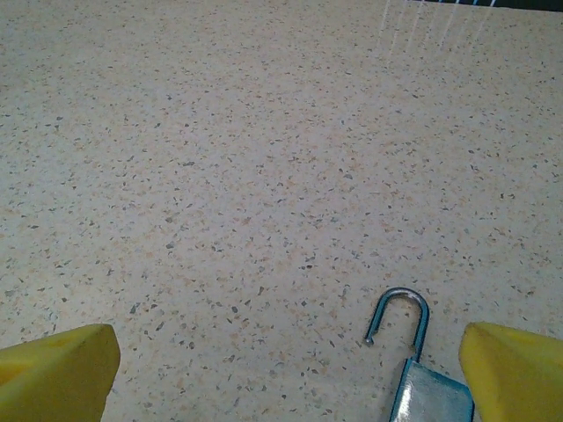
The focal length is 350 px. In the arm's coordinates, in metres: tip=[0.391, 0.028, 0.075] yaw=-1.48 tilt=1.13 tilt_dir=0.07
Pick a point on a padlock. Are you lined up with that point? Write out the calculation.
Padlock: at (427, 391)
Going straight down, the gripper lands at: (281, 392)
Gap right in the image ≈ 0.061 m
Gap up in the image ≈ 0.000 m
Image right, in the arm's axes = (cos(yaw), sin(yaw)) = (cos(-1.48), sin(-1.48)) = (0.091, -0.996)
Image up, in the arm's axes = (-sin(yaw), cos(yaw)) = (0.996, 0.091)
Move = gap right × image right + gap up × image up = 0.061 × (0.091, -0.996) + 0.000 × (0.996, 0.091) = (0.006, -0.061) m
New position = tip + move = (0.391, 0.028) + (0.006, -0.061) = (0.397, -0.033) m
Length of the move = √(0.006² + (-0.061)²) = 0.061 m
Lined up (within 0.02 m)? 0.061 ≥ 0.02, so no
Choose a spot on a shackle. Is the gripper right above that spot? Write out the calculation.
Shackle: at (405, 292)
Going straight down, the gripper lands at: (281, 392)
Gap right in the image ≈ 0.061 m
Gap up in the image ≈ 0.045 m
Image right, in the arm's axes = (cos(yaw), sin(yaw)) = (cos(-1.48), sin(-1.48)) = (0.091, -0.996)
Image up, in the arm's axes = (-sin(yaw), cos(yaw)) = (0.996, 0.091)
Move = gap right × image right + gap up × image up = 0.061 × (0.091, -0.996) + 0.045 × (0.996, 0.091) = (0.050, -0.057) m
New position = tip + move = (0.391, 0.028) + (0.050, -0.057) = (0.441, -0.029) m
Length of the move = √(0.050² + (-0.057)²) = 0.076 m
Lined up (within 0.02 m)? 0.076 ≥ 0.02, so no
